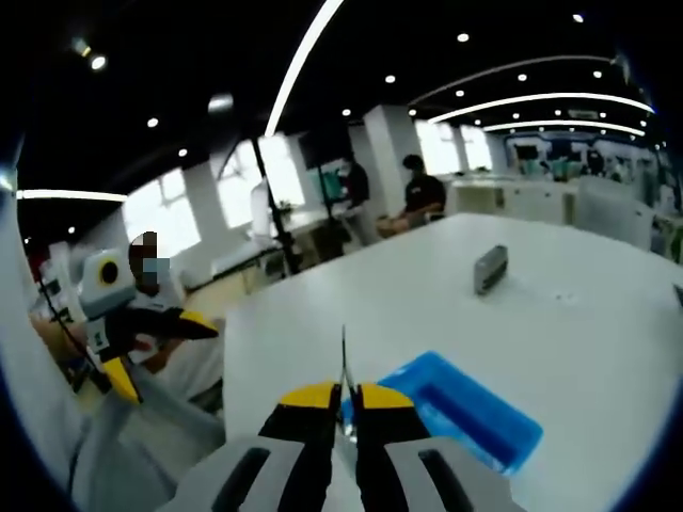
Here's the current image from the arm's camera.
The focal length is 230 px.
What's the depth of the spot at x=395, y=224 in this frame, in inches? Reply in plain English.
The spot at x=395, y=224 is at a depth of 81.9 in.
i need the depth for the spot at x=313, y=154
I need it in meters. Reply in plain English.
From the lens, the spot at x=313, y=154 is about 1.755 m away.
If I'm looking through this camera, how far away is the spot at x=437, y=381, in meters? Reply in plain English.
Relative to the camera, the spot at x=437, y=381 sits at a depth of 0.228 m.
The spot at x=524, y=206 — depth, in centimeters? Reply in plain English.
From the viewpoint of this photo, the spot at x=524, y=206 is 175.2 cm away.
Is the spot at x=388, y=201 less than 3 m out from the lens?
no
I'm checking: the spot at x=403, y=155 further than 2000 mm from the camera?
yes
